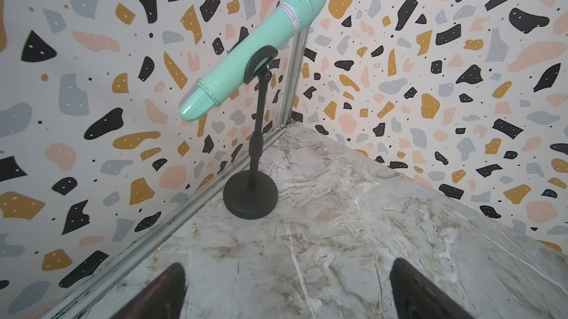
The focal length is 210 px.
What side-to-side motion aligns the claw with the mint microphone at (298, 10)? In cm, please.
Answer: Seen from the wrist camera, the mint microphone is offset from the fingertips by 1.3 cm to the right.
How far ahead, along the approach direction, is the mint microphone from the gripper fingers? In cm, please.
Answer: The approach-axis offset between the TCP and the mint microphone is 22.9 cm.
Relative to my gripper, is the black stand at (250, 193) on the left or the right?
Answer: Aligning the TCP with the black stand requires a shift to the left.
Does the robot need to move its hand up or down, as its camera sees things, to point at the mint microphone?
Answer: To point right at the mint microphone, the image-frame shift for the gripper is up.
What is the remaining forward travel for the fingers to reach the black stand? In cm, please.
Answer: Looking down the gripper's axis, the fingertips are behind the black stand by 28.1 cm.
